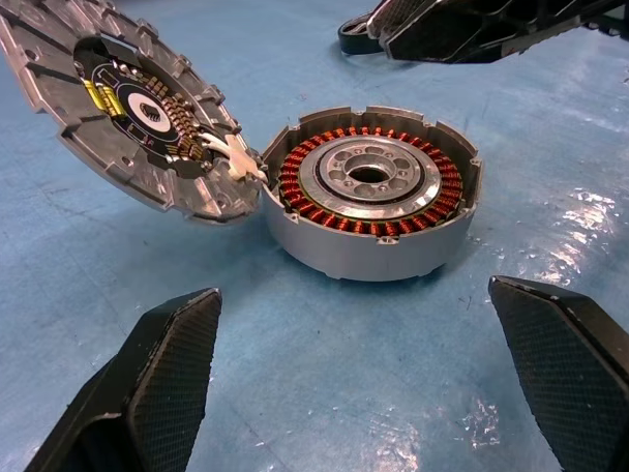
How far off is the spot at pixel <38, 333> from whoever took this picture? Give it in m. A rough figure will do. Its depth is about 0.15 meters.
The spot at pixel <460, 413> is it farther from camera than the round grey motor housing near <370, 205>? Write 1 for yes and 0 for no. 0
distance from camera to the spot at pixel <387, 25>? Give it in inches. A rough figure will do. I'd say 5 inches.
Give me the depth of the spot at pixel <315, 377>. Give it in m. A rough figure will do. The camera is 0.14 meters from the spot at pixel <315, 377>.
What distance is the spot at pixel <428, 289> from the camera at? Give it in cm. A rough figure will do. 16 centimeters or so.
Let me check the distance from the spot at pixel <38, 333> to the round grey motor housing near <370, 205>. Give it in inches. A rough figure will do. Approximately 5 inches.
